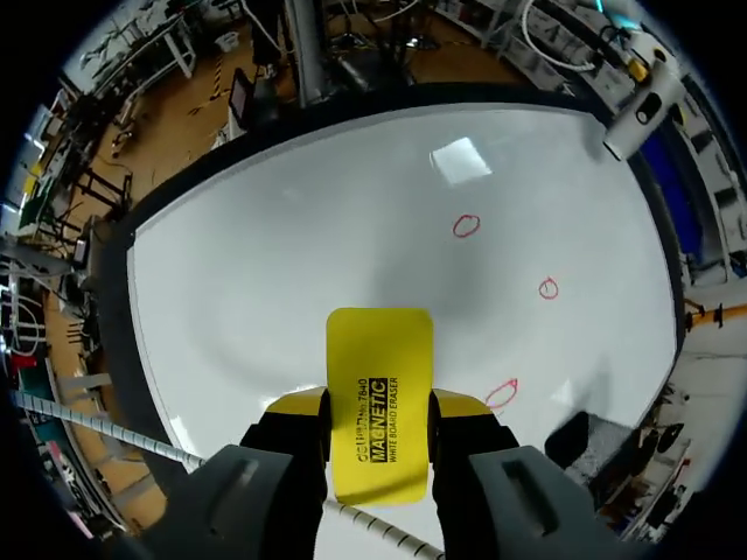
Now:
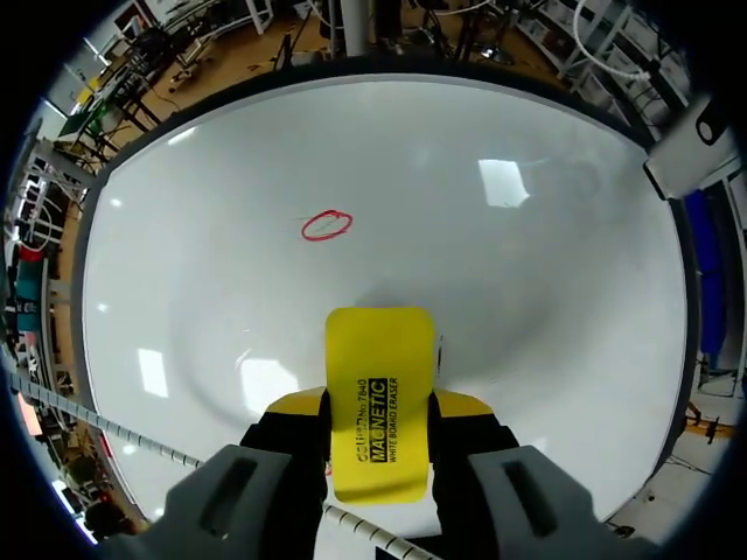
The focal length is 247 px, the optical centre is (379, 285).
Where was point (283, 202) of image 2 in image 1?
[429, 215]
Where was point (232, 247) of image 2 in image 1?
[403, 256]
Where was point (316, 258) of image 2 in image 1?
[470, 248]
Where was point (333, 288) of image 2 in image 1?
[487, 264]
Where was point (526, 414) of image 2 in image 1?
[589, 307]
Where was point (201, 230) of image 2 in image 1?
[357, 250]
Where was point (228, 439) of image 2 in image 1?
hidden
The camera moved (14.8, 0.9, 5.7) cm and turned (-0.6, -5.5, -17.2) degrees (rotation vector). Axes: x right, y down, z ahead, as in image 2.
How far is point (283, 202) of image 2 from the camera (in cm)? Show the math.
In image 1: (429, 215)
Lens distortion: too large to triangulate
Depth ≈ 15.0 cm
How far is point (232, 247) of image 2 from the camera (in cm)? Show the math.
In image 1: (403, 256)
Lens distortion: too large to triangulate
Depth ≈ 14.7 cm
